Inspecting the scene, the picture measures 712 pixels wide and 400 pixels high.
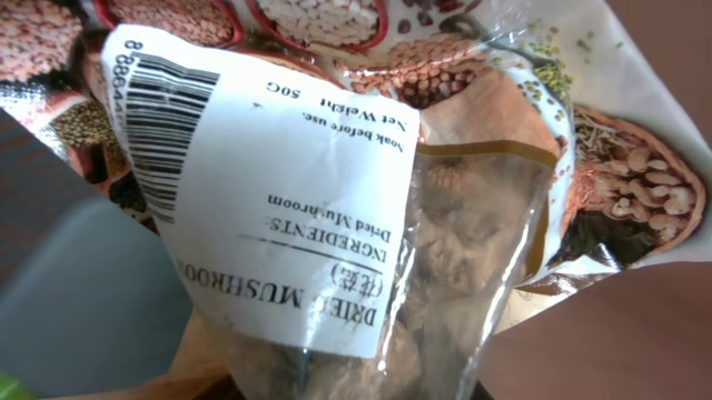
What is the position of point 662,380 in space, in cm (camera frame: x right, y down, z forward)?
(53.0, 31.1, 62.0)

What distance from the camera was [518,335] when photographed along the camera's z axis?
22.67 inches

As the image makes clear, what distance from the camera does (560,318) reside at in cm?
60.6

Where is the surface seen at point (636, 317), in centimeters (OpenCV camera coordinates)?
(51.0, 21.1, 65.1)

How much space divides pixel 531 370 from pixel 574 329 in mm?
117

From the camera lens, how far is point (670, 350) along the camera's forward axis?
2.121 feet

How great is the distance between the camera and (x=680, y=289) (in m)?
0.702

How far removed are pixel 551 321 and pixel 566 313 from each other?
0.038 meters

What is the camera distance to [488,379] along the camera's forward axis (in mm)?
538

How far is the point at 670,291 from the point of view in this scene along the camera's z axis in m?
0.692

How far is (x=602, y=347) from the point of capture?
610mm

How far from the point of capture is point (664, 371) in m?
0.628

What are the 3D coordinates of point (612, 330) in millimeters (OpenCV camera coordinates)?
(448, 227, 627)

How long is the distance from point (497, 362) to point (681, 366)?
0.378 metres

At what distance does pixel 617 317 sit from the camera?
2.099ft
